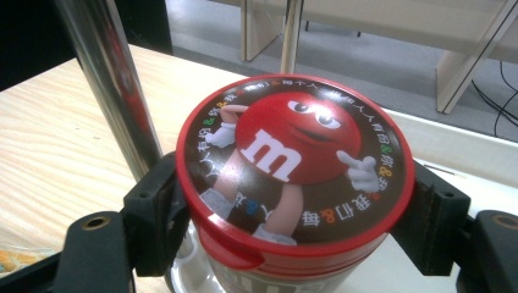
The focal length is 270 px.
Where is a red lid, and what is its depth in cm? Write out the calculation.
Pixel: (296, 162)
Edges: (178, 175), (413, 175)
Apparent size = 413 - 178 = 235 px
Real size ≈ 6.4 cm
Depth = focal length × real size / apparent size = 270 × 6.4 / 235 = 7.4 cm
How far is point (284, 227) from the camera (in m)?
0.061
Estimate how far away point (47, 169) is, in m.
0.273
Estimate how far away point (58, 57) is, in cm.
98.6
